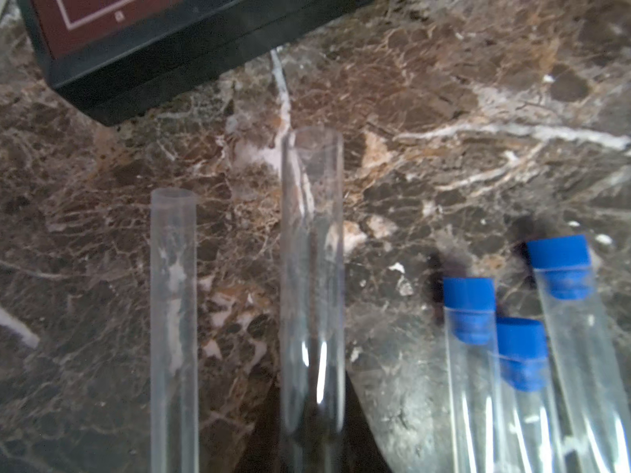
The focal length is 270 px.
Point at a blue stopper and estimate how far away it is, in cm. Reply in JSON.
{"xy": [467, 293], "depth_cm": 8.9}
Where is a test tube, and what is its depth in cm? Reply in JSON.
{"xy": [528, 398], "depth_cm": 9.4}
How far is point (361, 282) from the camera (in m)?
0.101
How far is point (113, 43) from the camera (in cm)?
8.6
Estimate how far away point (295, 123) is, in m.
0.110
